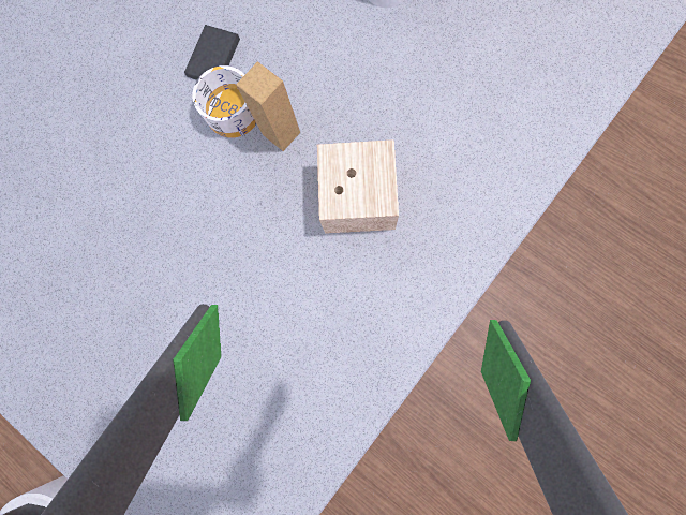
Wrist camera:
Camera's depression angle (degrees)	80
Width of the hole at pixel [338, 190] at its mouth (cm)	1.0
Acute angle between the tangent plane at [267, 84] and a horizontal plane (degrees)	0
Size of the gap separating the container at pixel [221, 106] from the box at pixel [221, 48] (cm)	0.5
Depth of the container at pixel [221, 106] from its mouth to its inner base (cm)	4.2
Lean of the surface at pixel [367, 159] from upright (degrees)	90
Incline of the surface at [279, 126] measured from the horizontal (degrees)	90
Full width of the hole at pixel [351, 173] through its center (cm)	1.0
